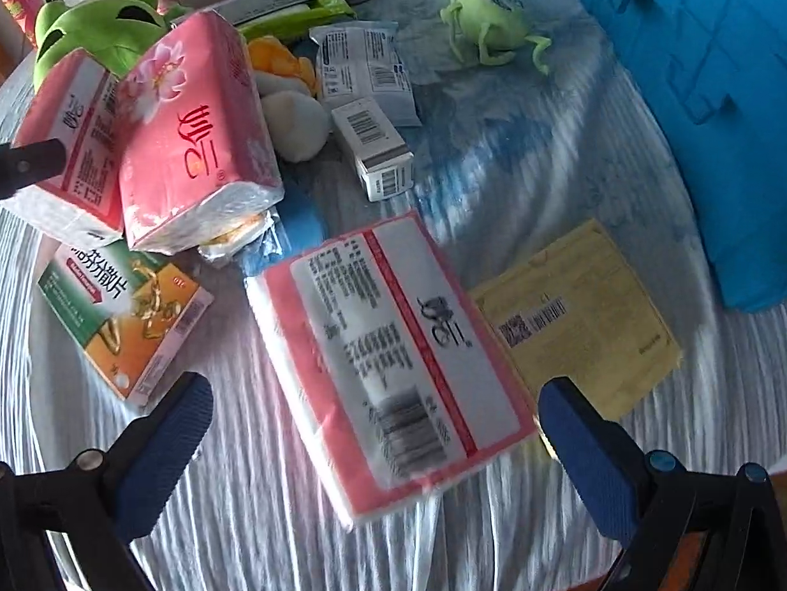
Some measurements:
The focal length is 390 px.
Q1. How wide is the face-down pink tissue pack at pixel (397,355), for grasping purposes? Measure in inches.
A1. That'd be about 3.3 in.

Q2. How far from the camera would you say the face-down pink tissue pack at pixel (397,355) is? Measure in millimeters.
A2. It's 145 mm away.

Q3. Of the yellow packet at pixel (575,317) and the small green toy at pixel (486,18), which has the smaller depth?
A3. It's the yellow packet.

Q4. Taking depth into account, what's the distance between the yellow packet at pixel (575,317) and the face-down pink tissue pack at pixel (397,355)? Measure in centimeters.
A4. Approximately 10.5 cm.

